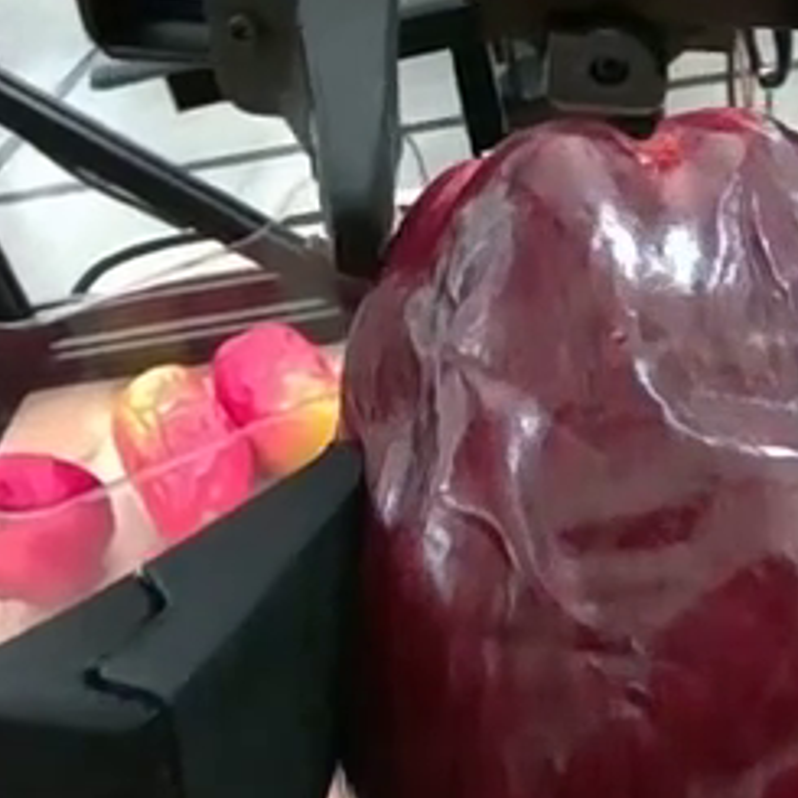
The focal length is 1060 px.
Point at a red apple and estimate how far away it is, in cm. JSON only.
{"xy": [275, 372], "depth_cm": 51.9}
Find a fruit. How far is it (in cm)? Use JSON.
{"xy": [27, 532], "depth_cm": 42.9}
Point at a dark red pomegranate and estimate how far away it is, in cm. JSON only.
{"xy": [695, 695], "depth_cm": 7.6}
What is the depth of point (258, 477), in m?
0.472
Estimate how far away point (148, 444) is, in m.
0.495
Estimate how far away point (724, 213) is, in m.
0.092
